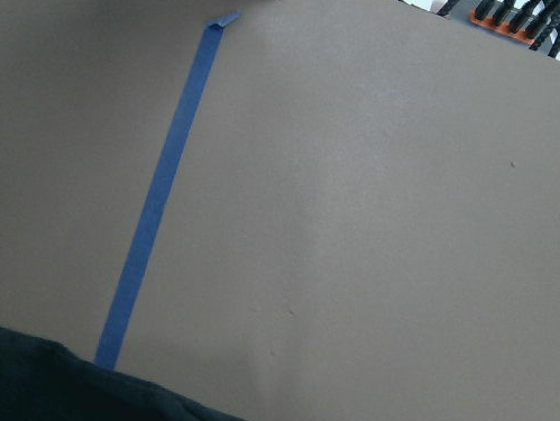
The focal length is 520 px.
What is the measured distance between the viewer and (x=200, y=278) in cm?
24.7

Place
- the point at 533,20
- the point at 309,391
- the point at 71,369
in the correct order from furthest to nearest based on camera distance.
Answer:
the point at 533,20 → the point at 309,391 → the point at 71,369

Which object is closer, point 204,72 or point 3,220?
point 3,220

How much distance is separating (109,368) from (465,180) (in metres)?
0.211

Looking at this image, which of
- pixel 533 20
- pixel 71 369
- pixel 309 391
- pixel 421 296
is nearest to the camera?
pixel 71 369

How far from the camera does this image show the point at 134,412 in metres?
0.224

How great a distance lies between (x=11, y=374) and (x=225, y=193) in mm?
124

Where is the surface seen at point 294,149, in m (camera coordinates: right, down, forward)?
(0.008, -0.032, 0.275)

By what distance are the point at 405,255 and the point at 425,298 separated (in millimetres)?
24

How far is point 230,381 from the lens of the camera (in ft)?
0.786

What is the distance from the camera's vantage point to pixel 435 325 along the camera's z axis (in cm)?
27.1

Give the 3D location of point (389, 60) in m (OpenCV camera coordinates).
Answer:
(0.064, -0.087, 0.303)

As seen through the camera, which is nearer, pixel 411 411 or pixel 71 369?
pixel 71 369

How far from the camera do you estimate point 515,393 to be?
0.272m

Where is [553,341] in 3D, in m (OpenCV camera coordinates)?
(0.148, 0.071, 0.285)

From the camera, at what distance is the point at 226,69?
277 millimetres

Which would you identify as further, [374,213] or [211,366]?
[374,213]

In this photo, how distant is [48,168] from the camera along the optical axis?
0.797 feet

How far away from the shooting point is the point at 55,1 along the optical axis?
0.263 m

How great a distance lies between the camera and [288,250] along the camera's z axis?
0.261 m

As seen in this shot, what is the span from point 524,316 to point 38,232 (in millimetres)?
252

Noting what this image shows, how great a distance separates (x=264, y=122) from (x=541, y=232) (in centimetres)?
17.0

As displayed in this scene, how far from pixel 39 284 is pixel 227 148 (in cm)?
11.0
